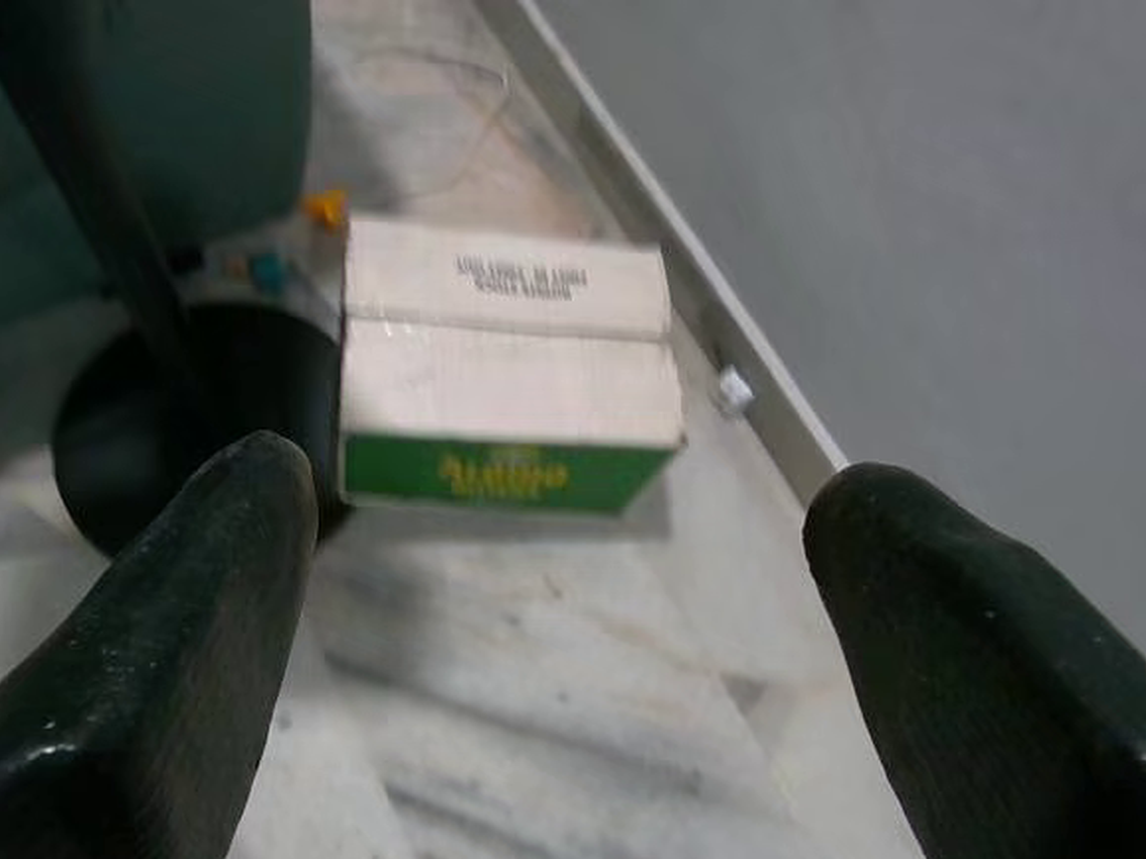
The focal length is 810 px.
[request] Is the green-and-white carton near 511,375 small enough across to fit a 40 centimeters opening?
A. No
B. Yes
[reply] B.
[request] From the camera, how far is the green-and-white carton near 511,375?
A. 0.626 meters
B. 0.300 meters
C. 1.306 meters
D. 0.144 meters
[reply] A.
